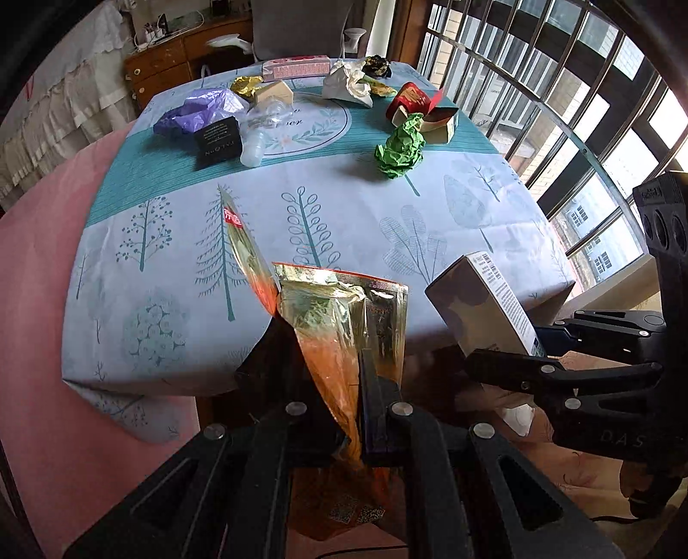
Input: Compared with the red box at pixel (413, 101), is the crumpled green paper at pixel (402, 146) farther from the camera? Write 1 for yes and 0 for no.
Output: 0
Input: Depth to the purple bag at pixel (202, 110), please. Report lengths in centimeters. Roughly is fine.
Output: Approx. 26 cm
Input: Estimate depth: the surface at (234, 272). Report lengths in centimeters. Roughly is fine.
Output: Approx. 22 cm
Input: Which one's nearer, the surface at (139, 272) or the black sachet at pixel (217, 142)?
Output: The surface at (139, 272)
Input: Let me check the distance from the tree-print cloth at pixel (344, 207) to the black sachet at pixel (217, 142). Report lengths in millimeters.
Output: Approx. 199 mm
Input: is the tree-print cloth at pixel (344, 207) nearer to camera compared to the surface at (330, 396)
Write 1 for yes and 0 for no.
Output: 0
